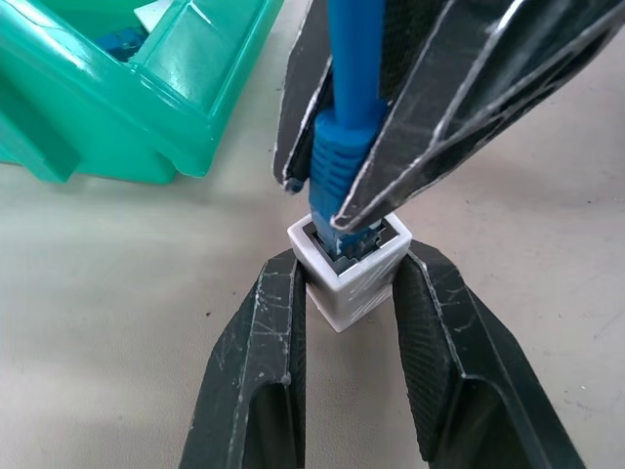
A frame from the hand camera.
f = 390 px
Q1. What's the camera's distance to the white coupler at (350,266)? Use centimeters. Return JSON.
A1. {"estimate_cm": 8.1}

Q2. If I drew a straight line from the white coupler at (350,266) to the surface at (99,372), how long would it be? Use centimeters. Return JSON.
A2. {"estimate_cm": 8.1}

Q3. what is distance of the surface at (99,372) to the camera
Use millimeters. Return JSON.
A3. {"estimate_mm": 109}

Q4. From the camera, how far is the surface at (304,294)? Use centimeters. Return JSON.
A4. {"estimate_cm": 8.5}

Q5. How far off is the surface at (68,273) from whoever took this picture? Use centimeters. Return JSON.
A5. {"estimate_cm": 12.7}

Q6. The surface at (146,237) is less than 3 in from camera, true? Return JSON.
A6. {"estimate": false}

